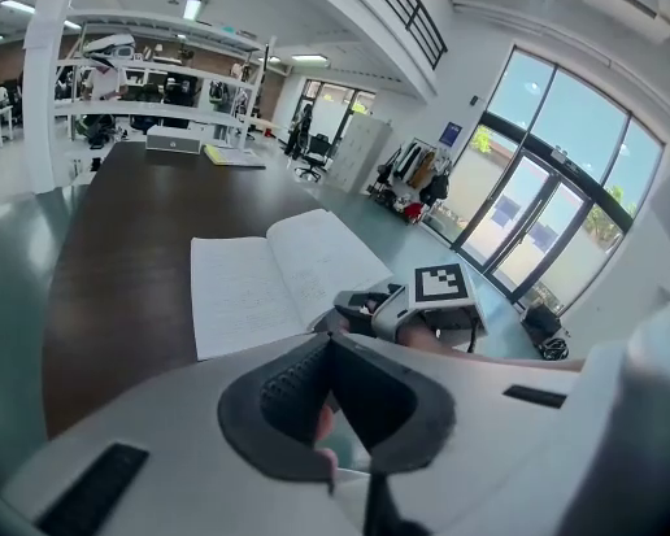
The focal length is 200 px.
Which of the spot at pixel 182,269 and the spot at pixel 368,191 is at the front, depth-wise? the spot at pixel 182,269
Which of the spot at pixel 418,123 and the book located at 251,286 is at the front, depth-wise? the book located at 251,286
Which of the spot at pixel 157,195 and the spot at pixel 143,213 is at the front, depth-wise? the spot at pixel 143,213
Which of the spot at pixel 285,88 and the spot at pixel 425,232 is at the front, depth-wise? the spot at pixel 425,232
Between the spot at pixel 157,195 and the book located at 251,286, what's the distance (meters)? roughly 0.41 m
